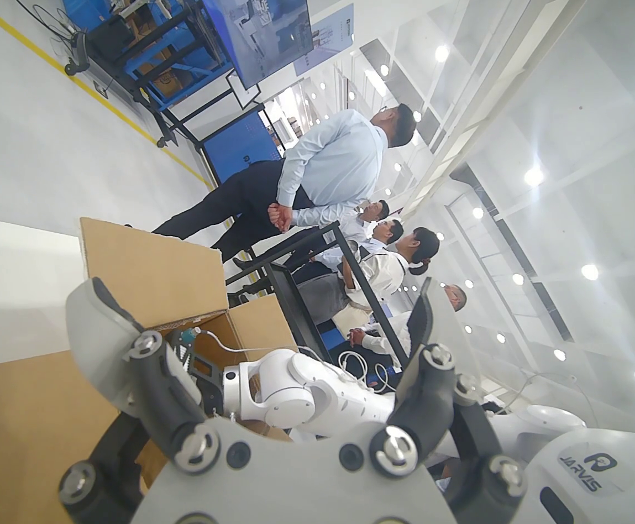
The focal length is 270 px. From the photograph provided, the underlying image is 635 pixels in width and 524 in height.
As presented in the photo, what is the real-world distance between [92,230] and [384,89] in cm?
621.6

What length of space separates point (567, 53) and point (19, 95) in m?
5.83

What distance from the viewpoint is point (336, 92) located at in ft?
16.62

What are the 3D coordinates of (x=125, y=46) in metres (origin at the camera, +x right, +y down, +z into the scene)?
(-1.547, -1.757, 1.934)

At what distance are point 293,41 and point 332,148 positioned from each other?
1.92 m

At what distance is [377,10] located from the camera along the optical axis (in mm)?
3098

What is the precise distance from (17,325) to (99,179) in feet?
5.10

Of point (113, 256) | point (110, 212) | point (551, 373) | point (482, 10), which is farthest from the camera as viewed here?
point (551, 373)

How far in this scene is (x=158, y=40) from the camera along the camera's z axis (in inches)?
85.02

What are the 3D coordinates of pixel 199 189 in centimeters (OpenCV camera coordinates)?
(-134.2, -82.6, 293.1)

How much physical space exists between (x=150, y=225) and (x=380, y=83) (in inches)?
209.39

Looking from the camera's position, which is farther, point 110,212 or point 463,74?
point 463,74

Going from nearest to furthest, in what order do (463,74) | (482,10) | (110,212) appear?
(110,212), (482,10), (463,74)

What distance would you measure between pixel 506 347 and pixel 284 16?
7.19 meters

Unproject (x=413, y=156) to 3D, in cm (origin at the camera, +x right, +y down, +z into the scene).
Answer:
(219.1, -241.6, 626.0)

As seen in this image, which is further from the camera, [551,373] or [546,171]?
[551,373]

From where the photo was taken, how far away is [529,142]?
4441 mm

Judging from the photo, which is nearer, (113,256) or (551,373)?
(113,256)

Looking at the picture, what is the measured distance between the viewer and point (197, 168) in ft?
10.30

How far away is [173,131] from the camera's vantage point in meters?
2.99

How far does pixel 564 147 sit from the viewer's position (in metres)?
4.08

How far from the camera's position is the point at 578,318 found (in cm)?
455.6

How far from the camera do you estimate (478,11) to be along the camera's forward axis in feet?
12.29
